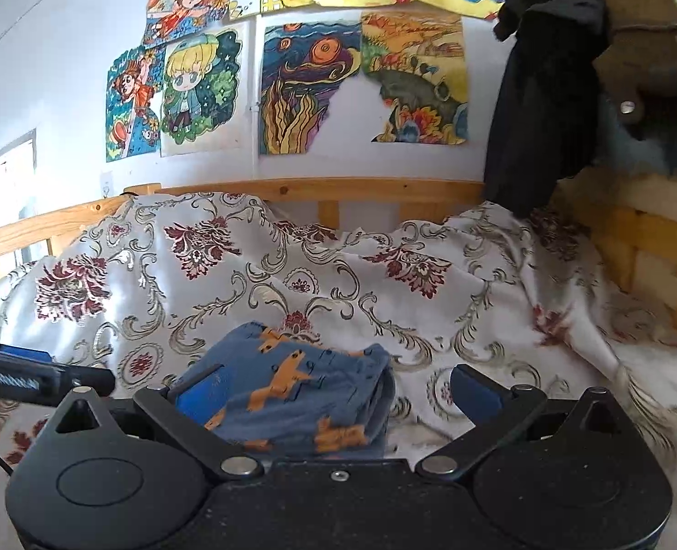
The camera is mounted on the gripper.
Question: The point at <422, 237> vs the point at <119, 378>, which is nearer the lens?
Answer: the point at <119, 378>

Question: How far is the point at <260, 33> from me, looking through this camera? No need to be exact.
Answer: ~764 millimetres

Question: Depth check: is the point at <495, 443> in front of the point at <401, 386> from the camera's point of view?
Answer: yes

Question: Estimate the camera's range to the point at <504, 262>. No need to be exact.
Answer: ~501 millimetres

Question: Check: the point at <288, 446> nearer than 600 millimetres to camera?
Answer: yes

